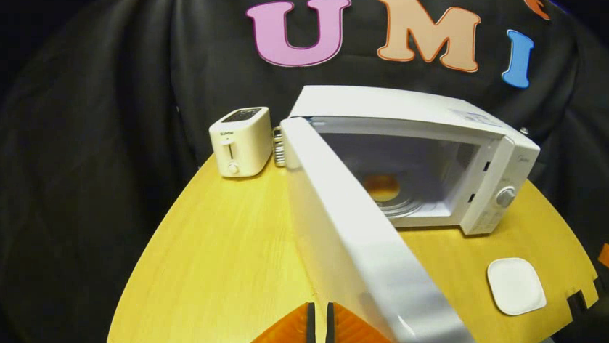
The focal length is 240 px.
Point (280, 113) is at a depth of 783 mm.
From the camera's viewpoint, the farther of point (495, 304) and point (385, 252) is point (495, 304).
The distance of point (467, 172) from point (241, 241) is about 438 mm.
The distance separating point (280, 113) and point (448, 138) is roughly 600 mm.
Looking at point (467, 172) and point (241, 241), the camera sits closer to point (467, 172).
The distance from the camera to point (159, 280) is 318 mm.
